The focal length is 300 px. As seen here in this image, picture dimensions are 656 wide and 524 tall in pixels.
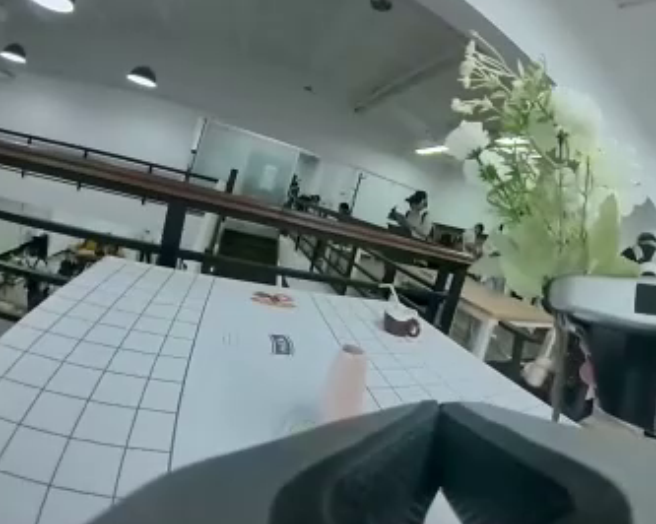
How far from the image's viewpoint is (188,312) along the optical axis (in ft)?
2.21

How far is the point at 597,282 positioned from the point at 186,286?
2.855ft

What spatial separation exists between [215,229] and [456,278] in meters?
4.94

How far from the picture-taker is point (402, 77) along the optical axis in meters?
3.91

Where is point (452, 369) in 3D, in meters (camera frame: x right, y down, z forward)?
(0.279, 0.260, 0.636)

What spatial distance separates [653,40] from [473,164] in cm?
343.8

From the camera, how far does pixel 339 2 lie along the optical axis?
277.8 cm

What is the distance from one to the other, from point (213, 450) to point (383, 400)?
0.918ft

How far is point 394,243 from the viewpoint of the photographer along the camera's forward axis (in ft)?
4.06

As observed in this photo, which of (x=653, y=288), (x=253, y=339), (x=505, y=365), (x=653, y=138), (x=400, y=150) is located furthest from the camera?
(x=400, y=150)

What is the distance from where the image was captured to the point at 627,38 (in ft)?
4.21

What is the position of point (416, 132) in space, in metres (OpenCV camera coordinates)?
(1.461, -2.339, 4.921)

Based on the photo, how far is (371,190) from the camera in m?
5.01

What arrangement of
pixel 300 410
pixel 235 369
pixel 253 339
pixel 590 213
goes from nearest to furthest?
pixel 590 213, pixel 300 410, pixel 235 369, pixel 253 339

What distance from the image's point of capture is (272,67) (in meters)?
4.70

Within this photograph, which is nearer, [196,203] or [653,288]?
[653,288]

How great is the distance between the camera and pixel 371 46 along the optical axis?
3.46 m

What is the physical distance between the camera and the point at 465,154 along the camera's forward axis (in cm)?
22.3

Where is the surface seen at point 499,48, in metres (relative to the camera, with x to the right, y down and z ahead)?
(0.813, -1.174, 1.196)

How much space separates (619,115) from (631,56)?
66.7 cm

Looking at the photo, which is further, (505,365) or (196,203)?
(505,365)

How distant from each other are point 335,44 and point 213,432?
4592 millimetres

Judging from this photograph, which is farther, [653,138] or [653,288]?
[653,138]
